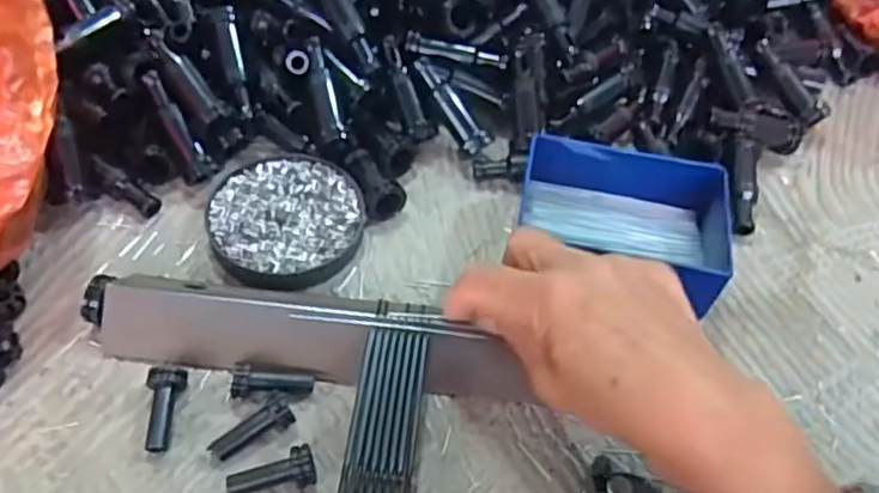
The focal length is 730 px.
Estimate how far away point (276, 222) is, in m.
0.395
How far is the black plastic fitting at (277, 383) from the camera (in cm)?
34.8
